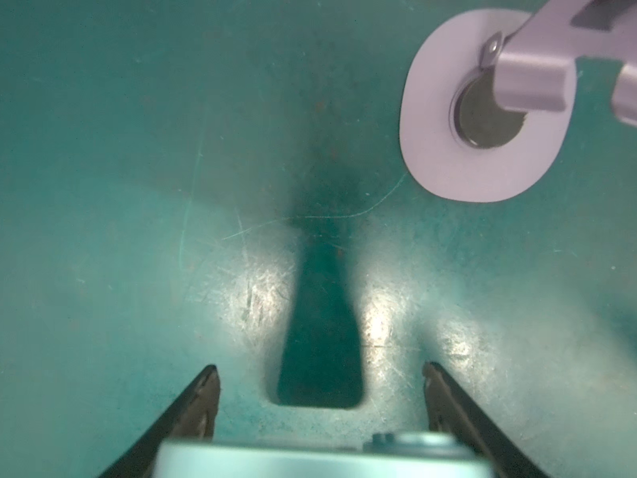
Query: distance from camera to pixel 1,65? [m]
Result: 0.134 meters.
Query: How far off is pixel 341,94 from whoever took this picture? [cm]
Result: 13.2 centimeters.
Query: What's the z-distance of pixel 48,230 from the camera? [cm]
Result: 15.7 centimeters.
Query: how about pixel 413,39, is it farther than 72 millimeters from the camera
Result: Yes.
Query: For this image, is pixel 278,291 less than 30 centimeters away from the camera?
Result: Yes.
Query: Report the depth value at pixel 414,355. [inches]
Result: 6.8 inches.
